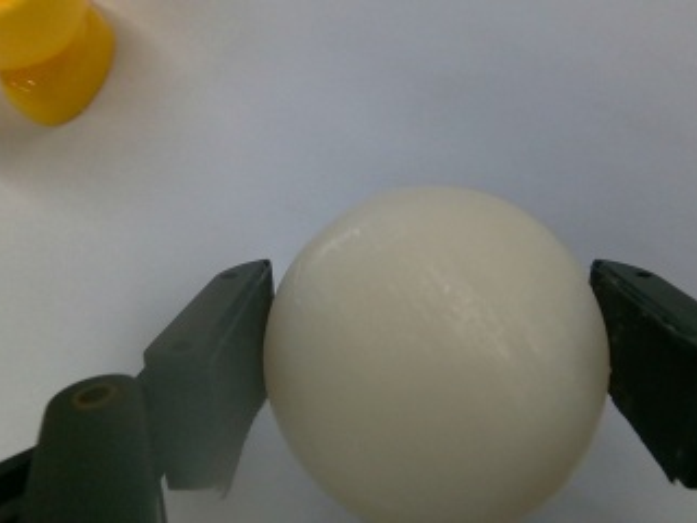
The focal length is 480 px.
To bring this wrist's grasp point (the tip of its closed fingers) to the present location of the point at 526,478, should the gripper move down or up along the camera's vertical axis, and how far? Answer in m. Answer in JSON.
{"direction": "down", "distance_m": 0.030}

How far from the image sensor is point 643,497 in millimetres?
128

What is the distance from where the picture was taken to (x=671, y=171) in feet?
0.50

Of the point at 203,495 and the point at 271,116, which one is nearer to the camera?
the point at 203,495

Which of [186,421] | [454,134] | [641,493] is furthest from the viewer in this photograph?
[454,134]

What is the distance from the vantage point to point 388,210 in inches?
3.41

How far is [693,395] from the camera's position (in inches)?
2.53

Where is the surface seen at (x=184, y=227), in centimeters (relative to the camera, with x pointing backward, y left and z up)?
(-17.0, 5.7, 1.2)

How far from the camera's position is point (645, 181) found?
153mm

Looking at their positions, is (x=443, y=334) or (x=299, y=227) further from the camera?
(x=299, y=227)

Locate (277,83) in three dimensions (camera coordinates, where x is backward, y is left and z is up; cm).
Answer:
(-18.1, 2.6, 6.7)

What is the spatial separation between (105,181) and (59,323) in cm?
5.2

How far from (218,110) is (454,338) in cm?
14.2

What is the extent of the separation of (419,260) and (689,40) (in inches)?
6.50

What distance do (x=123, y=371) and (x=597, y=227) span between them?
0.16 meters

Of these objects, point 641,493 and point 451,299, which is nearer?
point 451,299

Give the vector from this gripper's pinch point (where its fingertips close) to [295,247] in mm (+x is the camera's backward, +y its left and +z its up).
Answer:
(-51, 36, 11)

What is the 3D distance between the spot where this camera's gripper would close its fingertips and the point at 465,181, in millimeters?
64

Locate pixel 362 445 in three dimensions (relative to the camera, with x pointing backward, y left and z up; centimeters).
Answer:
(-7.9, -0.2, -3.1)

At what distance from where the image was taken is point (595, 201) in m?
0.15

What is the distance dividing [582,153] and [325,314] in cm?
12.4

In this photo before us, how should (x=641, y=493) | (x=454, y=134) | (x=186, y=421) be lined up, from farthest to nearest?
(x=454, y=134) → (x=641, y=493) → (x=186, y=421)

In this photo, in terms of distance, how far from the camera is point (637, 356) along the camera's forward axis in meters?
0.08

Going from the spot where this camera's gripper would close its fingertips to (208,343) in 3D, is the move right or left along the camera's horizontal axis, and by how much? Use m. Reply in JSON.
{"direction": "left", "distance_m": 0.039}

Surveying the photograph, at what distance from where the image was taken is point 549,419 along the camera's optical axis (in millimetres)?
76

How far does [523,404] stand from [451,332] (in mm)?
17

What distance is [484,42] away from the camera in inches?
6.90
